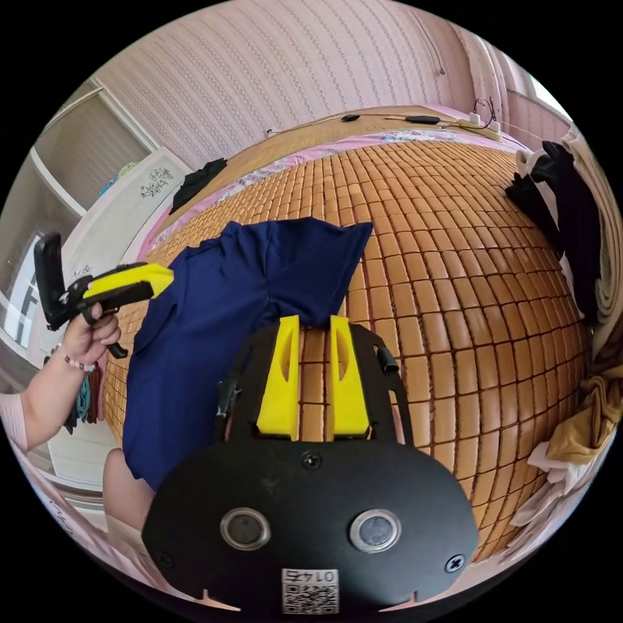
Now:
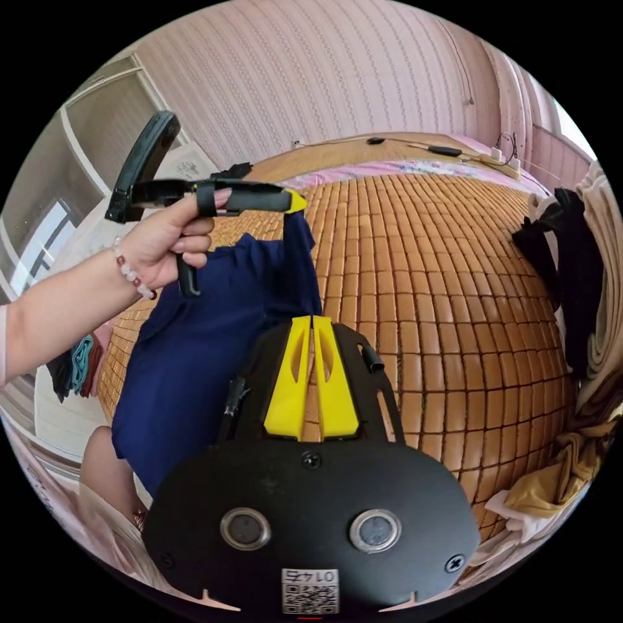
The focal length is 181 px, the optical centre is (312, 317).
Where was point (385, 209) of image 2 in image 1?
[373, 176]
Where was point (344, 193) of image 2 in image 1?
[328, 167]
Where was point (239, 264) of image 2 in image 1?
[227, 254]
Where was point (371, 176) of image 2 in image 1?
[353, 149]
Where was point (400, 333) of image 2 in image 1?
[415, 293]
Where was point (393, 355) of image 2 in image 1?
[412, 316]
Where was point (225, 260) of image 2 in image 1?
[212, 252]
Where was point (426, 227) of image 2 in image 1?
[419, 189]
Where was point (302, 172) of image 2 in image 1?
[279, 157]
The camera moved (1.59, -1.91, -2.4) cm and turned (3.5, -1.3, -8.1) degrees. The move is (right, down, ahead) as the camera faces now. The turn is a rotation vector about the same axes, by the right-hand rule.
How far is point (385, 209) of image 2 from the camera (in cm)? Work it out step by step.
Same point in image 1: (373, 176)
Lens distortion: too large to triangulate
Depth by eye ≈ 35.7 cm
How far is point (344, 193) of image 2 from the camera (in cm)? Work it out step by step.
Same point in image 1: (328, 167)
Lens distortion: too large to triangulate
Depth by eye ≈ 45.3 cm
